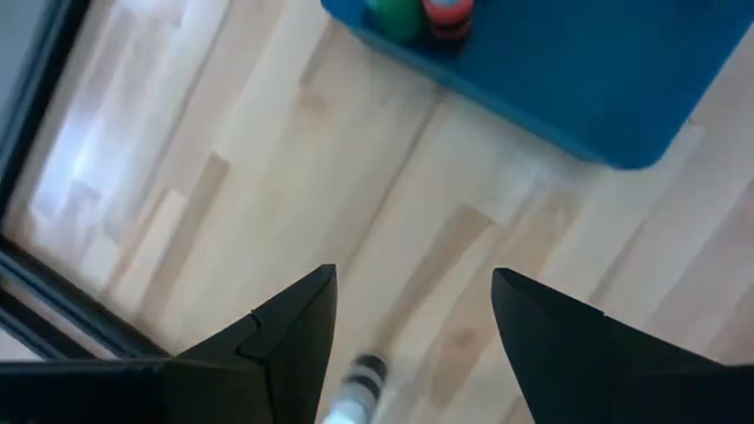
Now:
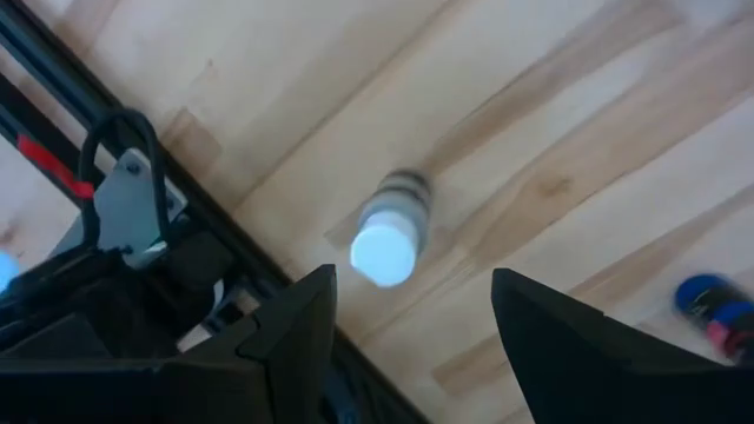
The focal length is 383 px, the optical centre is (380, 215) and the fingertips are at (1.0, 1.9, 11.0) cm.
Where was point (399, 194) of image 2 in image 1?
[354, 383]
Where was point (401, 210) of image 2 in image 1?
[352, 397]
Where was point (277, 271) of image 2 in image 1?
out of view
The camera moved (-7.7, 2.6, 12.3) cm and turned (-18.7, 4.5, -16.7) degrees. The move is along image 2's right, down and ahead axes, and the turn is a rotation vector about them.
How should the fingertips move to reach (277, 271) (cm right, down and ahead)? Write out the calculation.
Same point in image 1: out of view, so can't triangulate
Depth by eye ≈ 27.5 cm
Right of the camera = (x − centre x) × depth / focal length = (277 − 380) × 27.5 / 383 = -7.4 cm
Down from the camera = (y − centre y) × depth / focal length = (271 − 215) × 27.5 / 383 = 4.0 cm
From the fingertips = (right, down, depth) − fingertips = (-7.4, 4.0, 27.5) − (1.0, 1.9, 11.0) = (-8.4, 2.1, 16.5) cm
Between the fingers? no
